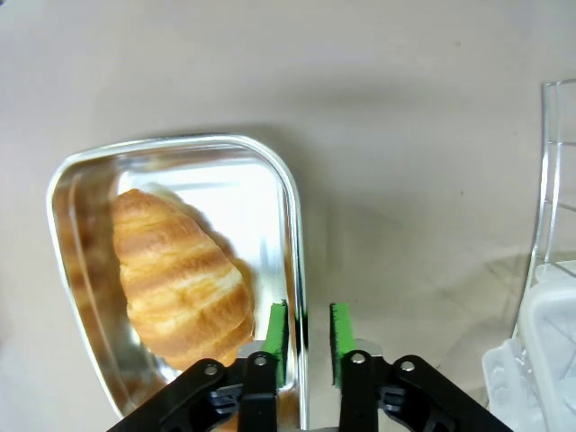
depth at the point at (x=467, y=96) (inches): 6.0
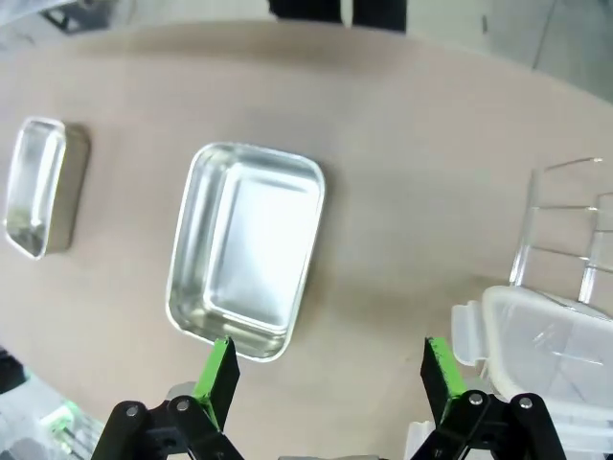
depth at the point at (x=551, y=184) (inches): 11.0
